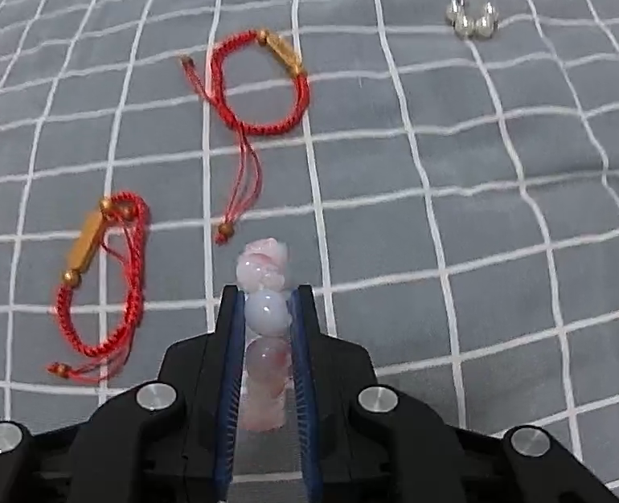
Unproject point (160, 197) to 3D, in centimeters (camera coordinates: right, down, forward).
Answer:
(-6.9, -2.4, 22.1)

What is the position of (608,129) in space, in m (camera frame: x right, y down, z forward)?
(0.155, -0.056, 0.216)

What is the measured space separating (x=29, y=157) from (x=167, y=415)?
0.724ft

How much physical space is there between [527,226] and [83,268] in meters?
0.20

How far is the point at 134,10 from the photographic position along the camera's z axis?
0.923ft

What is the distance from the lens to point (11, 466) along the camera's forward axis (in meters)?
0.06

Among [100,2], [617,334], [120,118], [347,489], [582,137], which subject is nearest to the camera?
[347,489]

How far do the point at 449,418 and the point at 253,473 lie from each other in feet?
0.26

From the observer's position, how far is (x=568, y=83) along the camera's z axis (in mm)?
228

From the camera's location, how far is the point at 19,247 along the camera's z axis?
214 mm

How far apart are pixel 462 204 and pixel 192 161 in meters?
0.13

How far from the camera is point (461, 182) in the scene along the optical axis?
0.704 ft

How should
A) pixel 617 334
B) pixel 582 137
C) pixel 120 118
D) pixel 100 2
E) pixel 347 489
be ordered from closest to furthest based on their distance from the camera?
pixel 347 489, pixel 617 334, pixel 582 137, pixel 120 118, pixel 100 2

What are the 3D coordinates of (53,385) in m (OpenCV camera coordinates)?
(-0.109, 0.062, 0.190)

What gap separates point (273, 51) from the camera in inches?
9.74

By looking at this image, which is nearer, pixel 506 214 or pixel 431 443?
pixel 431 443

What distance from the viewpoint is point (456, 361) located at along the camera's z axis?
0.19m

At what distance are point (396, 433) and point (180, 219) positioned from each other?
0.17 m

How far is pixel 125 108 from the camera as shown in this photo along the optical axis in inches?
9.57

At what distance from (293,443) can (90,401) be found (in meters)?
0.09

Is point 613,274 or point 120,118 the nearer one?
point 613,274

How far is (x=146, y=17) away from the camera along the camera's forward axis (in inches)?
10.89

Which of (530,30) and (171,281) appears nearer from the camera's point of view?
(171,281)
